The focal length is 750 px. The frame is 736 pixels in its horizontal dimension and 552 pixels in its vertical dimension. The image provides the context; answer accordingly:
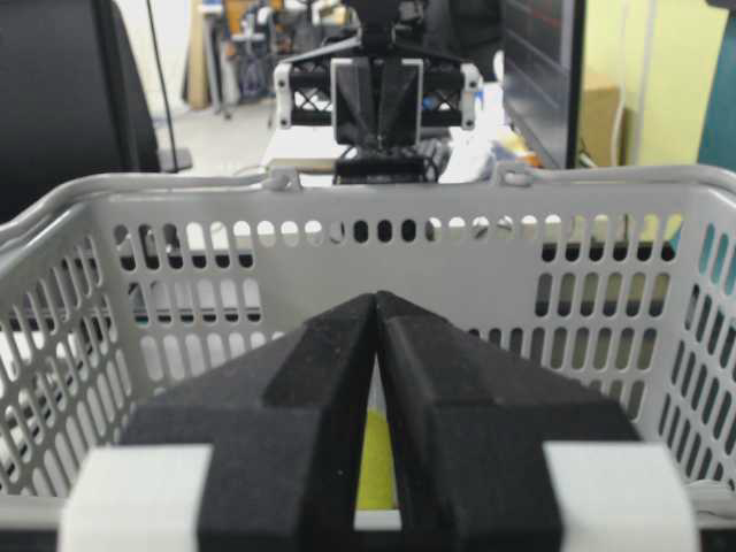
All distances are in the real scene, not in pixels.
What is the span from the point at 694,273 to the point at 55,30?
675mm

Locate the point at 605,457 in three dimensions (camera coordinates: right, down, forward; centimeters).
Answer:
(2.6, 1.8, 7.9)

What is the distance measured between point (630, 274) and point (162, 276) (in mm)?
299

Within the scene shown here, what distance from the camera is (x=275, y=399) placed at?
90 mm

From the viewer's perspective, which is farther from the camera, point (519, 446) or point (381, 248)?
point (381, 248)

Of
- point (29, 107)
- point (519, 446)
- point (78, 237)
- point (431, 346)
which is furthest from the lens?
point (29, 107)

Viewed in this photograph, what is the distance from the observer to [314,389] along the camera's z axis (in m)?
0.097

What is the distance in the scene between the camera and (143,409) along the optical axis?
3.47 inches

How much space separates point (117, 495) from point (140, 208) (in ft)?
1.306

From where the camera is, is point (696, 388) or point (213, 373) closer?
point (213, 373)

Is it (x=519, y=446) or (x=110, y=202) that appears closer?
(x=519, y=446)

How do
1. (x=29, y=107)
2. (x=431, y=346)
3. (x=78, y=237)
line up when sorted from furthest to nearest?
(x=29, y=107) → (x=78, y=237) → (x=431, y=346)

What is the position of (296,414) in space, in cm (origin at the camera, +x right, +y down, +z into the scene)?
(-0.8, 1.5, 8.8)

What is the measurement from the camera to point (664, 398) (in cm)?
49.5

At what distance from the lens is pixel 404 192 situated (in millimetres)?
459

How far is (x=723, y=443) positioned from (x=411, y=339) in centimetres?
38.2

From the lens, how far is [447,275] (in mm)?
484

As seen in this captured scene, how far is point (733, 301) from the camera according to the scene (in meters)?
0.419

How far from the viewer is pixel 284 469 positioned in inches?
3.11

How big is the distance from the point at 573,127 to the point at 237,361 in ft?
2.665

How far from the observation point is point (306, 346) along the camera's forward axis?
4.47 inches

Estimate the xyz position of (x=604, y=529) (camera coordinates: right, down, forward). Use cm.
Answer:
(2.5, 2.5, 7.8)

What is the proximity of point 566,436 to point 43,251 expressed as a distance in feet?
1.227
